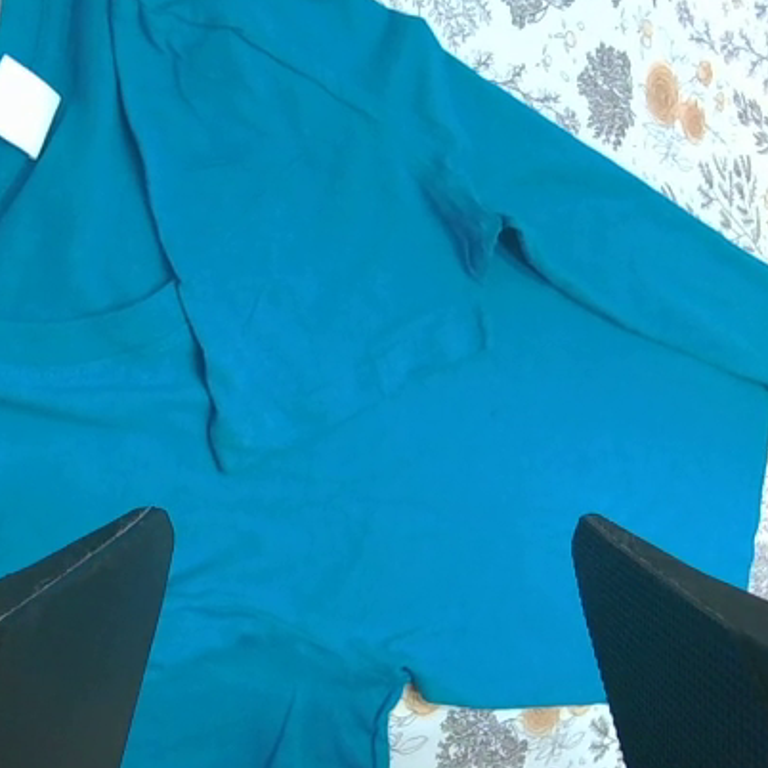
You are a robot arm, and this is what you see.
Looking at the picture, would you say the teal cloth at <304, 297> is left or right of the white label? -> right
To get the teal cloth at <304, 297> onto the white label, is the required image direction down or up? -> up
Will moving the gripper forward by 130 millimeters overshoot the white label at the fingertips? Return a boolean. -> false
